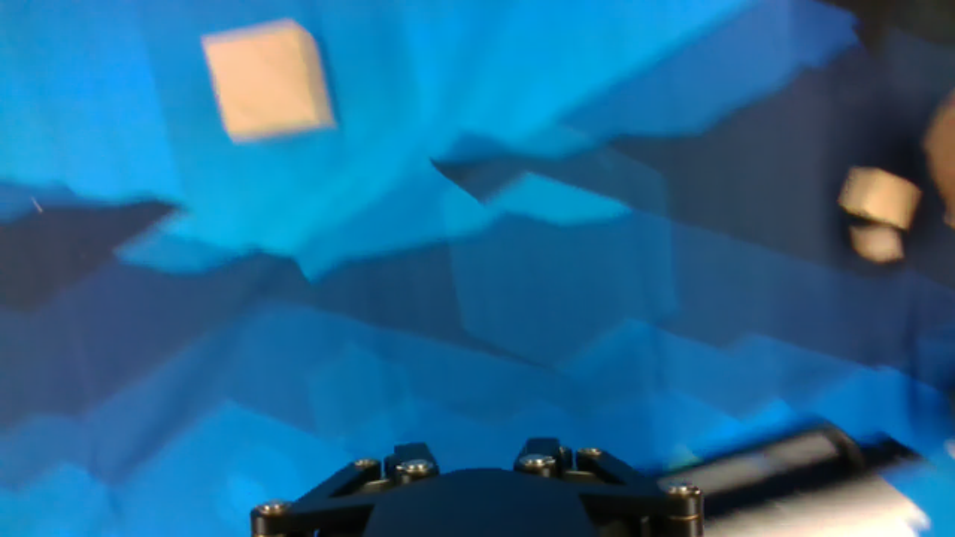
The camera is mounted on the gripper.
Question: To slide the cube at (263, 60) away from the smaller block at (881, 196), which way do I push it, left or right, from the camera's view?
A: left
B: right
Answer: A

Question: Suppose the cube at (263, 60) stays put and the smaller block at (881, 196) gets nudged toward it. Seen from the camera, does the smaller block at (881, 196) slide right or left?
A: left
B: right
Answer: A

